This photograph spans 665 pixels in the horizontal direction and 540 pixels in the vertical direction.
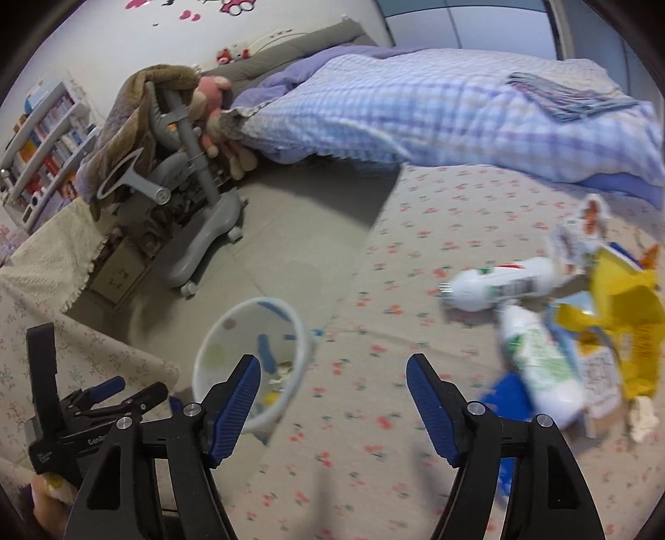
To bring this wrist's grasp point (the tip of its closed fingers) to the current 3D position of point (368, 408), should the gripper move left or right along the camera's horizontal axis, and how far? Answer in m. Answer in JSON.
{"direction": "right", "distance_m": 0.027}

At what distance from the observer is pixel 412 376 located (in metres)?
0.109

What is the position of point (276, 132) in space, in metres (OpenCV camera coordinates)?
(-0.231, -0.640, 0.859)

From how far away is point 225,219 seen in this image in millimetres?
1044

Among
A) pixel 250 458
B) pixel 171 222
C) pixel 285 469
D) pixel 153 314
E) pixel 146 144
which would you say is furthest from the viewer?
pixel 171 222

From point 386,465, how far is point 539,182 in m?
0.405

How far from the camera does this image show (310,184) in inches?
43.68

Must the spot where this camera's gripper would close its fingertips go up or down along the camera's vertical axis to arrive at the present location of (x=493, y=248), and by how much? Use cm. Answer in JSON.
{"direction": "up", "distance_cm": 8.5}

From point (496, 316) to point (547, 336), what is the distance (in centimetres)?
6.6

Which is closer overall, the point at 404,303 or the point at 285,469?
the point at 285,469

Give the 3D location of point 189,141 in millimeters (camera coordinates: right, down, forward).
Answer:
(-672, -702, 892)

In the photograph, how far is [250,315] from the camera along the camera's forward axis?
36.4 centimetres

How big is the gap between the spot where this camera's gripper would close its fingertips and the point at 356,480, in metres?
0.122

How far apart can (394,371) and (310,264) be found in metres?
0.624

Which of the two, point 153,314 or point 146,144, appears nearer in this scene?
point 146,144

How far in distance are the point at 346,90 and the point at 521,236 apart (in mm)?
619

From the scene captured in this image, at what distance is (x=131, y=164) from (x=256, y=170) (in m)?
0.985

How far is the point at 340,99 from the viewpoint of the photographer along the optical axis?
561mm

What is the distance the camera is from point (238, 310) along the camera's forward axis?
35.3 centimetres

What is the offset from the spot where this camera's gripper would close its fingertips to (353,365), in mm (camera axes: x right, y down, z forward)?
(16, 32, 105)

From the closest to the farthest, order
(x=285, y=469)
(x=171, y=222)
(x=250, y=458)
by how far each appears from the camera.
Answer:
1. (x=285, y=469)
2. (x=250, y=458)
3. (x=171, y=222)

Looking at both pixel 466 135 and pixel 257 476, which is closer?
pixel 257 476

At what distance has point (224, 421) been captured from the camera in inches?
2.86

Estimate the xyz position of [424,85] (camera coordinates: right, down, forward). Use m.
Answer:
(0.185, -0.426, 0.375)

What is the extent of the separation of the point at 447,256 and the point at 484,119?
0.285 meters

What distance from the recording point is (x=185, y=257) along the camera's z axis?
96.8cm

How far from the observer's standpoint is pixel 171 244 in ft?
3.653
